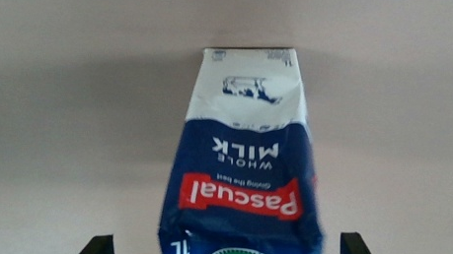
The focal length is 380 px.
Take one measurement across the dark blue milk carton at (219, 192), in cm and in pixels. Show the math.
True size ≈ 7.0 cm
Edge pixels: (167, 192), (314, 192)
Size in pixels = 314 - 167 = 147 px
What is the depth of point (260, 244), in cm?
16.0
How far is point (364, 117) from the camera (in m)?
0.339
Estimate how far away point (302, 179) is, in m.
0.189
